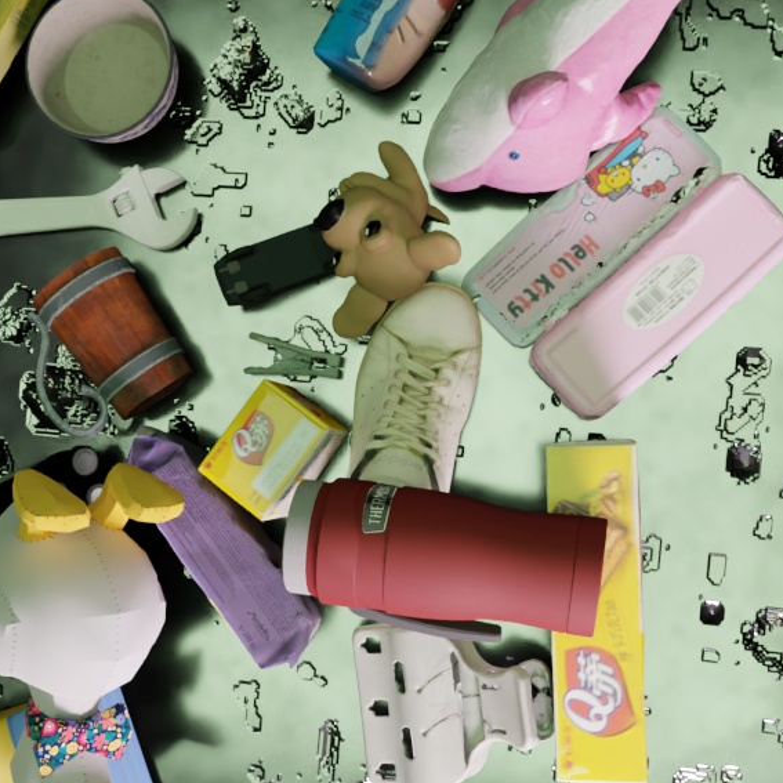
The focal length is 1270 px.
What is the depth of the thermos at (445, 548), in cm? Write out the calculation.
Opposite edges: (285, 535), (603, 579)
Actual size parallel to the image plane: about 21.0 cm
Size in pixels = sqrt((603 - 285)^2 + (579 - 535)^2) = 321 px
Depth = focal length * actual size / size in pixels = 1270 * 21.0 / 321 = 83.1 cm
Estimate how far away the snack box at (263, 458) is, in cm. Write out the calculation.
Opposite edges: (310, 399), (235, 501)
Actual size parallel to the image plane: about 9.3 cm
Size in pixels = sqrt((310 - 235)^2 + (501 - 399)^2) = 127 px
Depth = focal length * actual size / size in pixels = 1270 * 9.3 / 127 = 93.0 cm
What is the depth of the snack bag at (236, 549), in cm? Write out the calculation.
Opposite edges: (138, 434), (302, 652)
Actual size parallel to the image plane: about 20.4 cm
Size in pixels = sqrt((302 - 138)^2 + (652 - 434)^2) = 273 px
Depth = focal length * actual size / size in pixels = 1270 * 20.4 / 273 = 94.9 cm
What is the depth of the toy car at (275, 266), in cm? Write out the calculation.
Opposite edges: (221, 293), (333, 249)
Actual size parallel to the image plane: about 9.1 cm
Size in pixels = sqrt((333 - 221)^2 + (293 - 249)^2) = 120 px
Depth = focal length * actual size / size in pixels = 1270 * 9.1 / 120 = 96.3 cm
